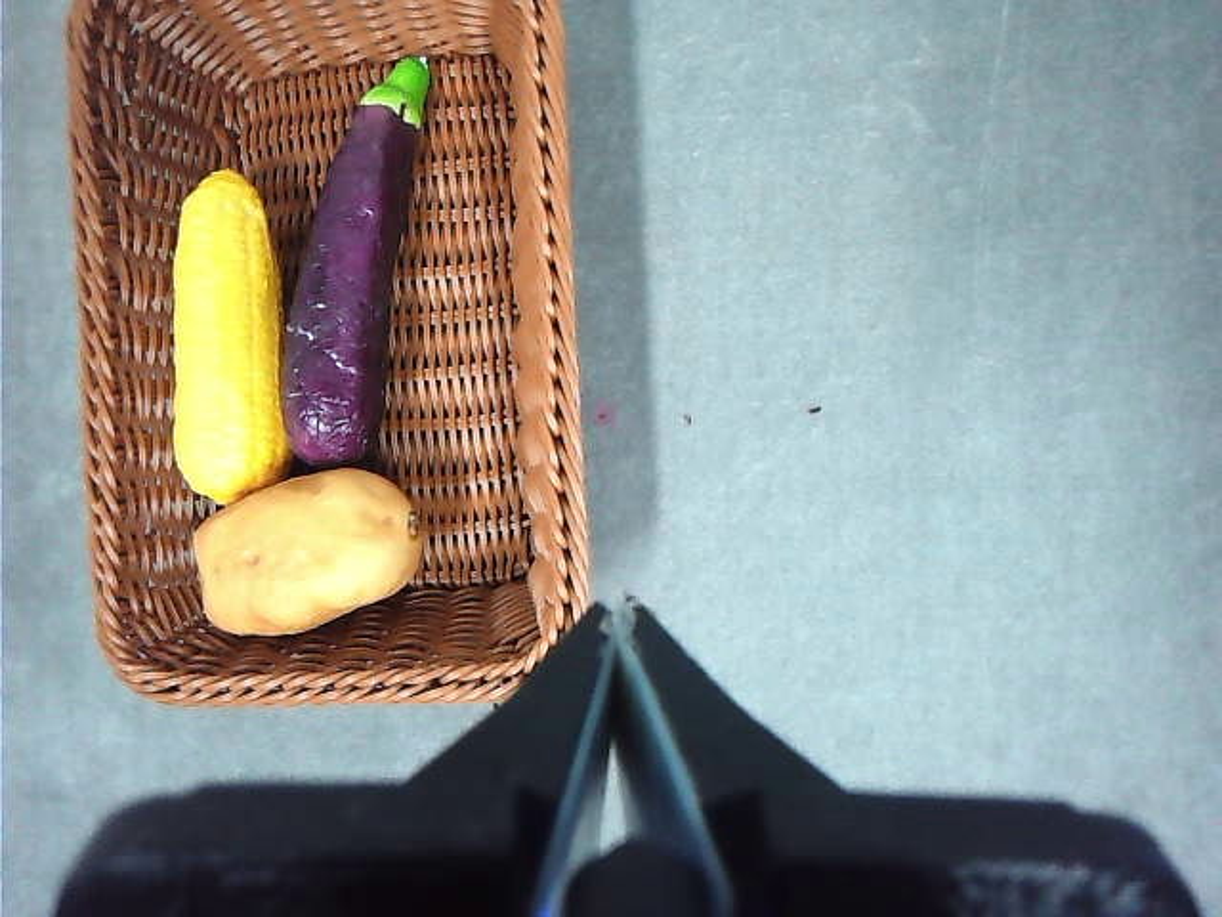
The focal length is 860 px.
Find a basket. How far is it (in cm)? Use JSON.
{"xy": [543, 384], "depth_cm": 30.0}
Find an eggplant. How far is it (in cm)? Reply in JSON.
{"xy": [352, 281], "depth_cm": 32.8}
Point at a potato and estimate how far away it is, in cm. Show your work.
Location: (308, 553)
Edge pixels: (201, 590), (414, 512)
Apparent span = √((414 − 201)² + (590 − 512)²) = 227 px
Real span ≈ 8.5 cm
Distance from the camera = focal length × real span ÷ apparent span = 860 × 8.5 ÷ 227 = 32.2 cm
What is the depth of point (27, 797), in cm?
41.0
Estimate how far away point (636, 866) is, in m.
0.08
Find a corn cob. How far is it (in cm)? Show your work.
Location: (224, 356)
Edge pixels: (217, 173), (233, 501)
Apparent span = √((233 − 217)² + (501 − 173)²) = 328 px
Real span ≈ 12.9 cm
Distance from the camera = focal length × real span ÷ apparent span = 860 × 12.9 ÷ 328 = 33.8 cm
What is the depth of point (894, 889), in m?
0.05
